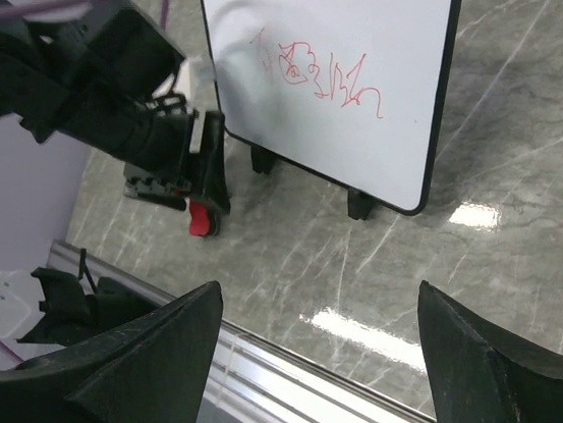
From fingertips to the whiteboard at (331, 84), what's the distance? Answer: The whiteboard at (331, 84) is located 25.9 cm from the end effector's fingertips.
